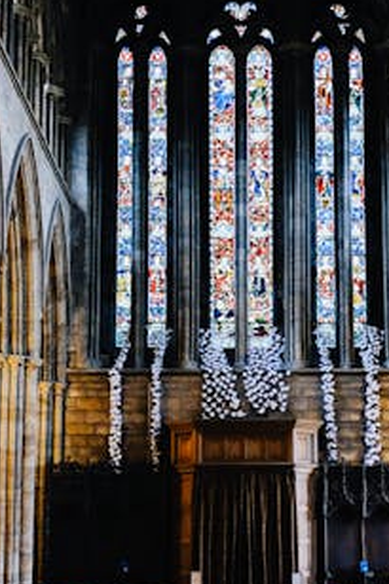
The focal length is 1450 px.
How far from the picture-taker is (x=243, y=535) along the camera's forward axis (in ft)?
83.5

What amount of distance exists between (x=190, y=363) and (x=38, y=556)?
484cm

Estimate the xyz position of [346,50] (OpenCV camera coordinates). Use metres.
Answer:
(3.21, -5.11, 30.33)

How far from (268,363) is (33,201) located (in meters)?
6.35

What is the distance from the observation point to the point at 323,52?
30436mm

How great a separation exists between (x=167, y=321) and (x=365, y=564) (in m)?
6.58

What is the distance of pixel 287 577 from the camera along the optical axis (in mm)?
25295

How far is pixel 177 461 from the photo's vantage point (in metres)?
26.3

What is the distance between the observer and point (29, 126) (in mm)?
23909

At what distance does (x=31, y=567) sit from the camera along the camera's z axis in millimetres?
25016

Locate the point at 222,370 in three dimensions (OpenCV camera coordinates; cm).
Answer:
(56, 154, 2841)

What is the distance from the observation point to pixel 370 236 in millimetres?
29770

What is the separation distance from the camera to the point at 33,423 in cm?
2504

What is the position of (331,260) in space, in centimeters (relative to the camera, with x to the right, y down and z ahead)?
(280, -64, 2955)

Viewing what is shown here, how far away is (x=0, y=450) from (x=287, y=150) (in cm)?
986

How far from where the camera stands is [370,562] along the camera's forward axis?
26307 millimetres

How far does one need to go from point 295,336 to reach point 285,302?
75 centimetres

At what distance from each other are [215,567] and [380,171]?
367 inches
